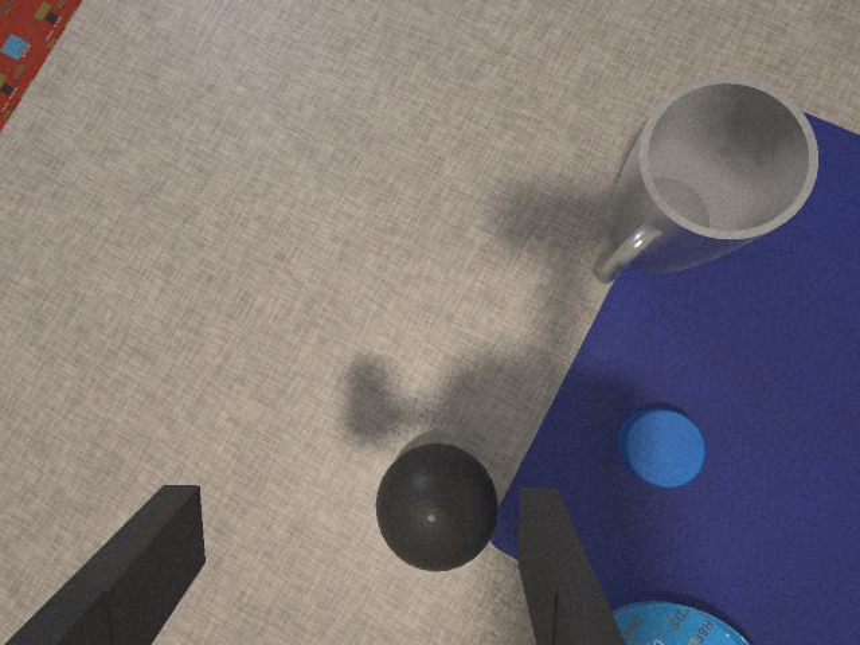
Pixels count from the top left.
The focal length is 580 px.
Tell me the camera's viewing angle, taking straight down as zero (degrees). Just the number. 9
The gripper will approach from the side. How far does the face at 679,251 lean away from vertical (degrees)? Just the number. 2
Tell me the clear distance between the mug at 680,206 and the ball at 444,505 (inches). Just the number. 4.6
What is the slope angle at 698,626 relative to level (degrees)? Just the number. 0
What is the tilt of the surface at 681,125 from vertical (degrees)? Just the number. 2
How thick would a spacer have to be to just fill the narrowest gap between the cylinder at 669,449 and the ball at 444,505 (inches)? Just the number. 3.0
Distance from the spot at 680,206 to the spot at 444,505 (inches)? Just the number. 9.0
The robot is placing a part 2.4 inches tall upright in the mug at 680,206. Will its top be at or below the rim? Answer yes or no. yes
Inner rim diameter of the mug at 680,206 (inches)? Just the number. 2.7
